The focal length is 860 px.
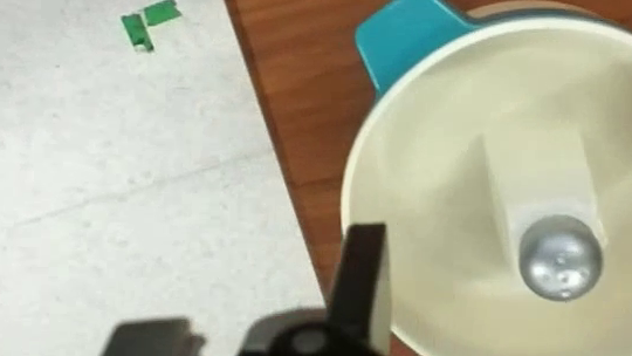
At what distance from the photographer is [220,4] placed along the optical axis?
107.8cm

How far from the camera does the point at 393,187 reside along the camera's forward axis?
0.901ft

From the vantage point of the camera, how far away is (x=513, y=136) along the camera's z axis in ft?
0.92

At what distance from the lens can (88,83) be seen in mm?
1145

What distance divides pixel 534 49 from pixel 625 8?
57mm

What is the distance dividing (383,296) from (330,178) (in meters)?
0.19

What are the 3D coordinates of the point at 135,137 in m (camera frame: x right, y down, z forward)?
(-0.226, -0.053, 1.166)

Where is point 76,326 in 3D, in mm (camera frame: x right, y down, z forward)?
(-326, 207, 1290)

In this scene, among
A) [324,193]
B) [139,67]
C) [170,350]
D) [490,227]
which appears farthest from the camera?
[139,67]

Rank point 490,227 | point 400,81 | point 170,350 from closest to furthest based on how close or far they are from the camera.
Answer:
point 170,350
point 400,81
point 490,227

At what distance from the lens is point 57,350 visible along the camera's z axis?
4.299 feet

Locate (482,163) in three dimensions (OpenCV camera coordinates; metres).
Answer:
(0.056, -0.005, 0.286)

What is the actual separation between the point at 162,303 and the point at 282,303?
0.542ft

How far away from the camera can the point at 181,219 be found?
1.21m

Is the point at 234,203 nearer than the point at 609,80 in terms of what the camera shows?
No

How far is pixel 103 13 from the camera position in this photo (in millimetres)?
1105

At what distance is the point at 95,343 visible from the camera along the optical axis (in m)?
1.30

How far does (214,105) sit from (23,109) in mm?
239

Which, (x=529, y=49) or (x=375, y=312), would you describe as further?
(x=529, y=49)

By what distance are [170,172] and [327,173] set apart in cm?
87.1

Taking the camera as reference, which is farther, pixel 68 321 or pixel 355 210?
pixel 68 321

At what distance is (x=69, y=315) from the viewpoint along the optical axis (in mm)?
1284

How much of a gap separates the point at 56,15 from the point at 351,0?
882 millimetres
